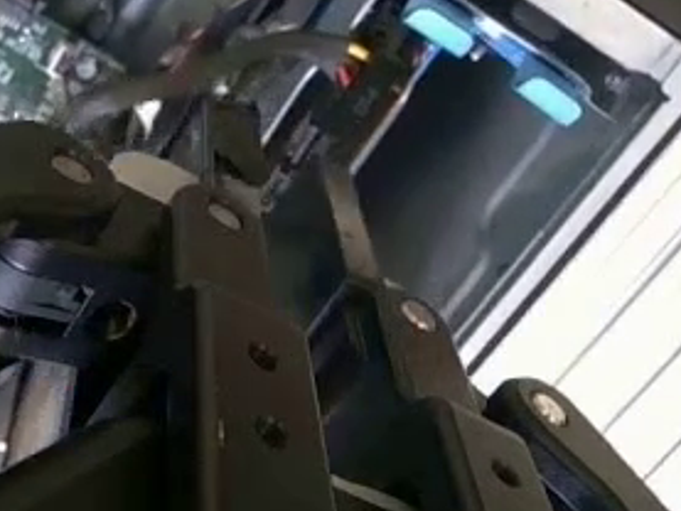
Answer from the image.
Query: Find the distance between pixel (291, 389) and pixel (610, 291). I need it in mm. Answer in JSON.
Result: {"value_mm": 381}
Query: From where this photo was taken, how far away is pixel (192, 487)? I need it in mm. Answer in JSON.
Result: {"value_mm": 74}
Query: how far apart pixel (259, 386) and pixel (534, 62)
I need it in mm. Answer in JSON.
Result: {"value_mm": 164}
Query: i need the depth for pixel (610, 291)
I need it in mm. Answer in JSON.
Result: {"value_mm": 450}
